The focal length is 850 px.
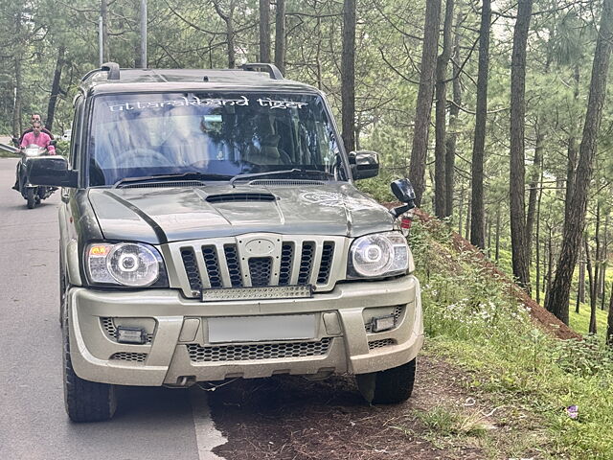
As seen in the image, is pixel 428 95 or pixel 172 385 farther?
pixel 428 95

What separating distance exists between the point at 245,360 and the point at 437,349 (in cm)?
271

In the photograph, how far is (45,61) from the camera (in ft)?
201

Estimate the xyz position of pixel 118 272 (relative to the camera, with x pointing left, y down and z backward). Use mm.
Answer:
(1083, 245, -4891)

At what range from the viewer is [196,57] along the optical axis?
35.8 m

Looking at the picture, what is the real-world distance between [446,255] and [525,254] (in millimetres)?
5619

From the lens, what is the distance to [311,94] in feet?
22.6

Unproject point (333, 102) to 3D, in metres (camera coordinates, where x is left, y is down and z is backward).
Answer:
(-1.30, -6.10, -40.53)

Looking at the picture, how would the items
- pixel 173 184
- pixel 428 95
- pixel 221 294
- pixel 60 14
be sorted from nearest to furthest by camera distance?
pixel 221 294
pixel 173 184
pixel 428 95
pixel 60 14

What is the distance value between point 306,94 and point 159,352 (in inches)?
112

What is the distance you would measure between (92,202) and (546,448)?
3.18 meters

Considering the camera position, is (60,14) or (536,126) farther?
(60,14)

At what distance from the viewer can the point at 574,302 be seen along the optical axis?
2559 inches

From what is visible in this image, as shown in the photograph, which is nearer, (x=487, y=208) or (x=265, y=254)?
(x=265, y=254)

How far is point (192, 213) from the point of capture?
16.9ft

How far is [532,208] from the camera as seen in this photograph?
36.9 m

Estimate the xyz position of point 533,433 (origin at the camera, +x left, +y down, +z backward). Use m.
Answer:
(-1.34, 1.20, -5.01)

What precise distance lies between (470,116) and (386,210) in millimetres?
31084

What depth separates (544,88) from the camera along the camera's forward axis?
2577cm

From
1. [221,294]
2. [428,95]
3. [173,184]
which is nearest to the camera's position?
[221,294]

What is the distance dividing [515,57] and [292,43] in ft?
47.7

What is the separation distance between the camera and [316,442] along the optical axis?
502cm

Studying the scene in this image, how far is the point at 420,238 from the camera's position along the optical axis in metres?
13.4
